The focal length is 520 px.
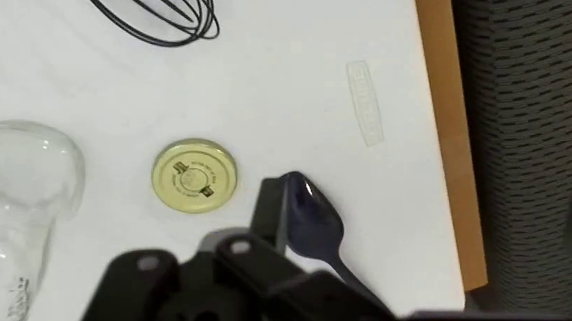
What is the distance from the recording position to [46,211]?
43.5cm

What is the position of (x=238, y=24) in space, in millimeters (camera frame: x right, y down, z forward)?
(-33, -97, 368)

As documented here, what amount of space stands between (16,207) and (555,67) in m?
0.48

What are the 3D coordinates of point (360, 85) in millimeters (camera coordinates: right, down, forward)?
(58, -58, 398)

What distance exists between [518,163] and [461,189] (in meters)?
0.07

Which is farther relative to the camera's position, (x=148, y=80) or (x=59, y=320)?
(x=59, y=320)

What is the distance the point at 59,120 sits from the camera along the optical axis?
0.40 m

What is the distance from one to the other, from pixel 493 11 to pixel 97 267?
412mm

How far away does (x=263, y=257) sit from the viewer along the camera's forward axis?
11.3cm

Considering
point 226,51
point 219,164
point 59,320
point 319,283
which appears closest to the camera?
point 319,283

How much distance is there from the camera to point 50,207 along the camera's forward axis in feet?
1.42

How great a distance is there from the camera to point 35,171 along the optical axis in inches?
16.30

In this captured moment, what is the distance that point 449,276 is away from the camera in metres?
0.51

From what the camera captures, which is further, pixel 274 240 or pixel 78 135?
pixel 78 135

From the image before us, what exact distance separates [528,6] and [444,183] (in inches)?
6.74

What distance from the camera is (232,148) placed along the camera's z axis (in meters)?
0.42

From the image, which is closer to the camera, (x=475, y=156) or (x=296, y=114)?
(x=296, y=114)

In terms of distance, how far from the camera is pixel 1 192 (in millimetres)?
422

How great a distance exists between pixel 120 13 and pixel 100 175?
0.13 metres

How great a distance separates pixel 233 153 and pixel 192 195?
1.86 inches

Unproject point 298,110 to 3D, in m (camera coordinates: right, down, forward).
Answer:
(0.010, -0.039, 0.405)

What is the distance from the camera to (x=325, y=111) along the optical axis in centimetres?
40.7

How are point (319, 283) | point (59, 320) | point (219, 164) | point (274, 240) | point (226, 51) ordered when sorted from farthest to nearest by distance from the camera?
point (59, 320)
point (219, 164)
point (226, 51)
point (274, 240)
point (319, 283)
